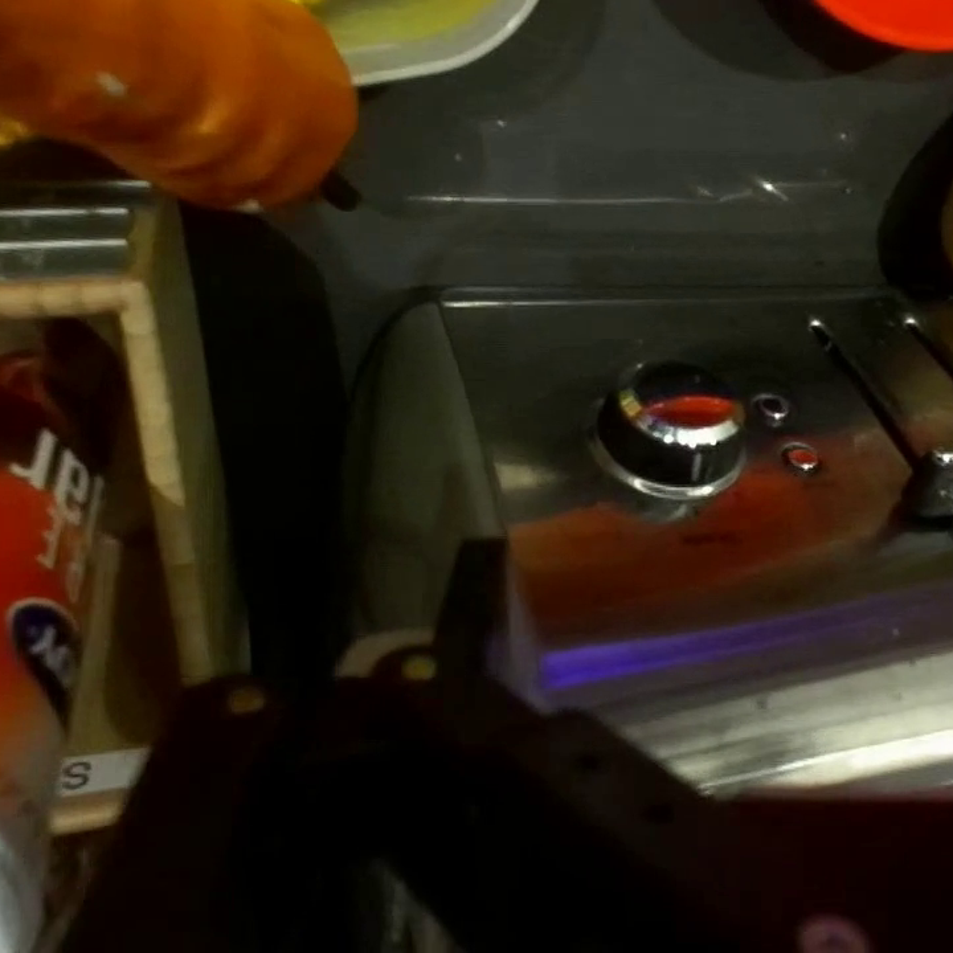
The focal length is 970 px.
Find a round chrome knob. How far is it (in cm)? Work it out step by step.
Location: (671, 414)
Opposite edges: (600, 406), (743, 454)
Size in the image = sqrt((743 - 600)**2 + (454 - 406)**2) = 151 px
Actual size ~ 3.6 cm
Depth = focal length * actual size / size in the image = 970 * 3.6 / 151 = 23.1 cm
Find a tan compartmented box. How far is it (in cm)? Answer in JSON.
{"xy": [58, 253], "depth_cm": 19.9}
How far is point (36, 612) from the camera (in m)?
0.166
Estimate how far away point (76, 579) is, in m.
0.184
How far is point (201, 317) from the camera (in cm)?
29.4
